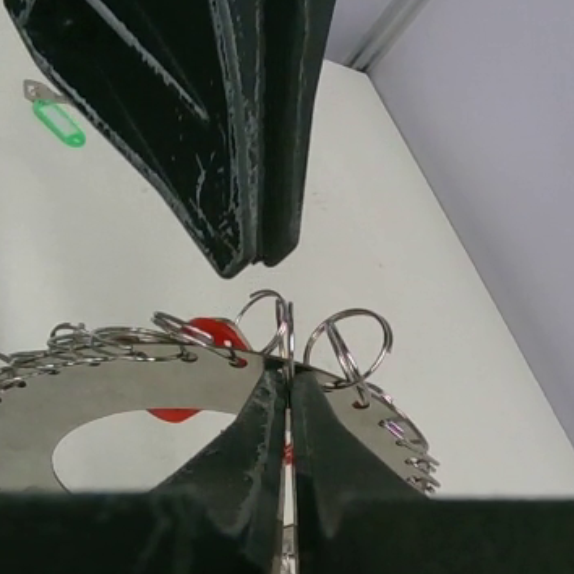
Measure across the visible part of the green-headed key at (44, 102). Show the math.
Real size ≈ 7.1 cm
Edges: (23, 81), (85, 143)
Size in pixels = sqrt((85 - 23)^2 + (143 - 81)^2) = 88 px
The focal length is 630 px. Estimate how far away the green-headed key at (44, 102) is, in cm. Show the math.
Depth = focal length * real size / size in pixels = 630 * 7.1 / 88 = 50.8 cm
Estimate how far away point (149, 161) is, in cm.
15.5
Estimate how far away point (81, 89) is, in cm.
15.3
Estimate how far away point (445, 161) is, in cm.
82.9
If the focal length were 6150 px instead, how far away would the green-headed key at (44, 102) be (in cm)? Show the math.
Depth = focal length * real size / size in pixels = 6150 * 7.1 / 88 = 496.2 cm
